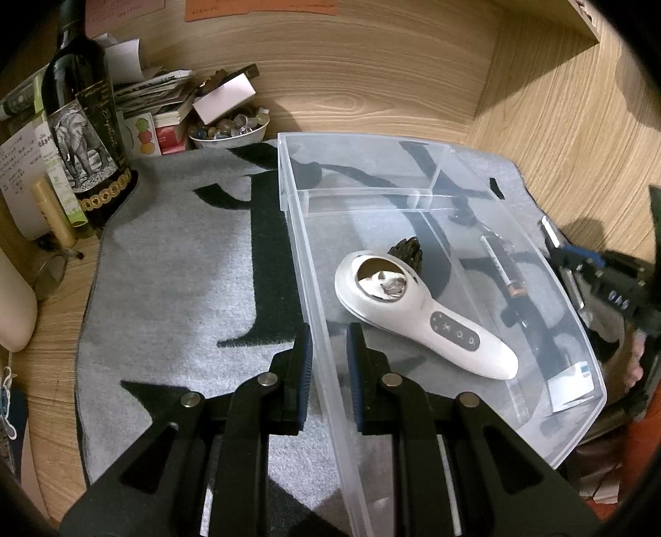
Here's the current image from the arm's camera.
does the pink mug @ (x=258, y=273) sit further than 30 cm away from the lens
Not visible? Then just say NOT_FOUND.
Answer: NOT_FOUND
From the camera's point of view, is the spot at (x=176, y=194) more than 15 cm away?
Answer: yes
Find the grey mat. Give the pixel, then the depth in centimeters. Not visible? Then just say NOT_FOUND.
Answer: (x=178, y=269), 17.5 cm
How far does the spot at (x=408, y=110) lie from the point of view of this shot, in centimeters?
Answer: approximately 37.1 cm
